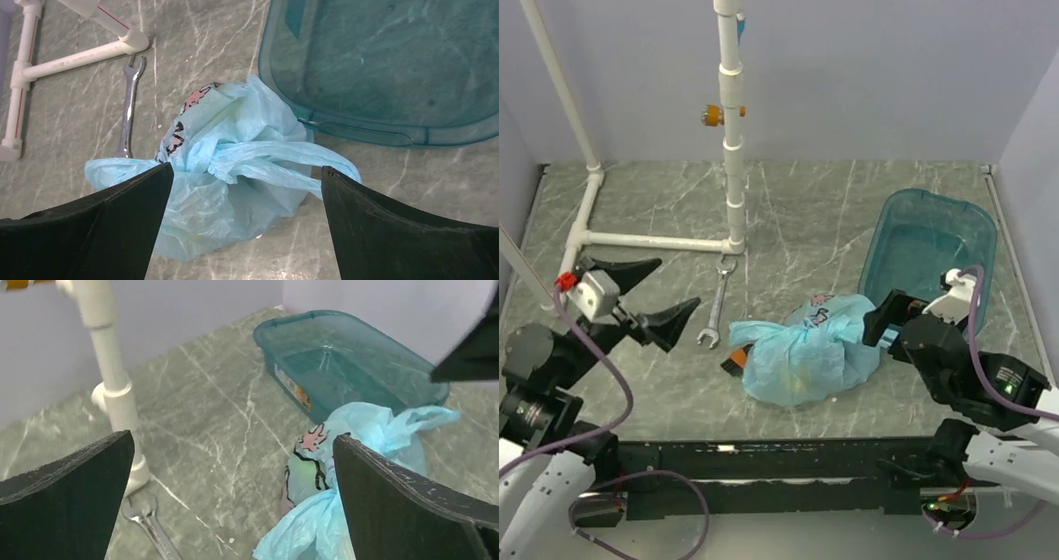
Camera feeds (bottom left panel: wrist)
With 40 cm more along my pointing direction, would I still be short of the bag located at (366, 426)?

no

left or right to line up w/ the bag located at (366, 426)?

Right, as far as I can tell.

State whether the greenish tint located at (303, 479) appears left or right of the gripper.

The answer is right.

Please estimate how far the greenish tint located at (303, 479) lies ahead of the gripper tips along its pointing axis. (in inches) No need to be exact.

About 5 in, forward only.

